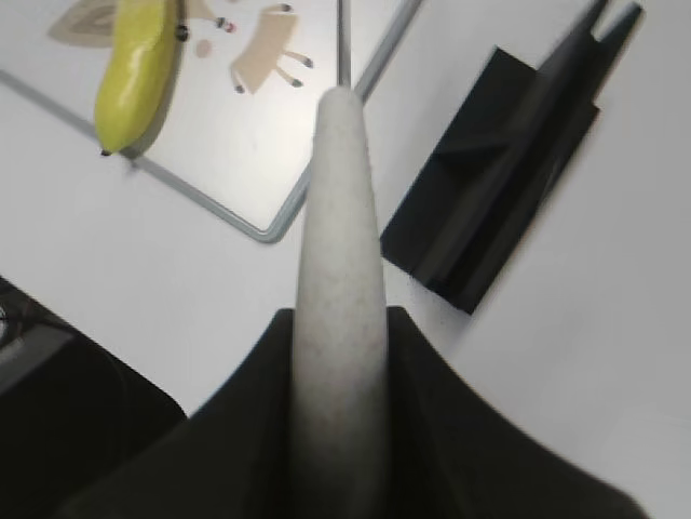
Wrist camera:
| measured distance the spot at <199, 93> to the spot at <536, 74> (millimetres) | 219 |
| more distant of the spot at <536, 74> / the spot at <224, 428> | spot at <536, 74> |
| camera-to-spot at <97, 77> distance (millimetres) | 364 |
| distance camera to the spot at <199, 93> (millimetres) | 358 |
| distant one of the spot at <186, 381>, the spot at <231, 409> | spot at <186, 381> |
